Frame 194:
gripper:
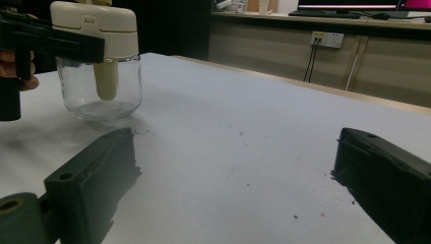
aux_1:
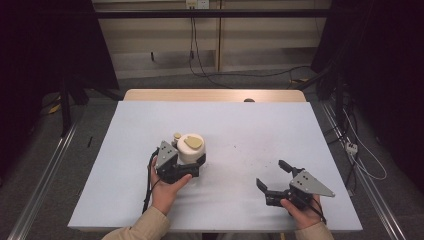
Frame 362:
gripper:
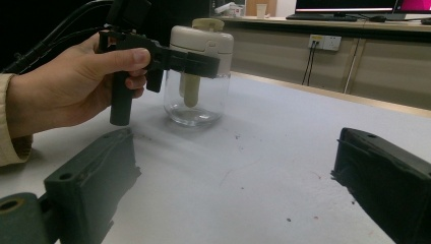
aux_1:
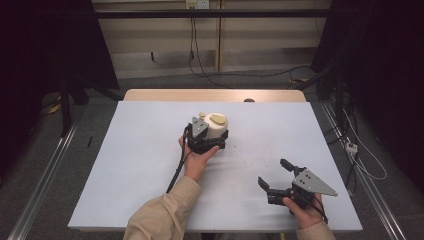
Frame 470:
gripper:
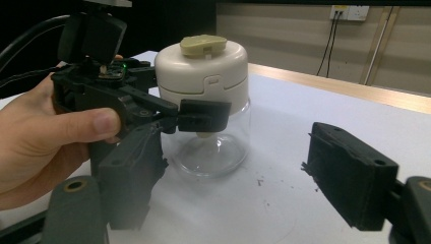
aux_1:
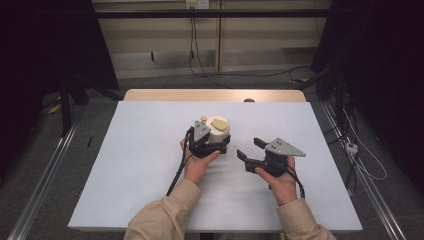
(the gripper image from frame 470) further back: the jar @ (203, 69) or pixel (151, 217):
Pixel (151, 217).
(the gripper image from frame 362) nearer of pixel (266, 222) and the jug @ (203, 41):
Pixel (266, 222).
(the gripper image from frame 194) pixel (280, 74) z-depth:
153.9 cm.
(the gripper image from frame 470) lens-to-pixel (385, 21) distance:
109.6 cm.
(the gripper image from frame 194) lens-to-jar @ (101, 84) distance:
23.0 cm.
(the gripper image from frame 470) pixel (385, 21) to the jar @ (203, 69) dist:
136.2 cm.
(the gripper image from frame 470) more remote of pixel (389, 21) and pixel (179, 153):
Pixel (389, 21).
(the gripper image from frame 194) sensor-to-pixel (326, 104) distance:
36.1 cm.
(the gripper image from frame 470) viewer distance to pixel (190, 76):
15.6 cm.
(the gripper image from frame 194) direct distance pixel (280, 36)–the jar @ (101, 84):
143.1 cm.
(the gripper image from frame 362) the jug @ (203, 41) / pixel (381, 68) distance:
138.4 cm.
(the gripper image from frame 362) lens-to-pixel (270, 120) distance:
31.1 cm.
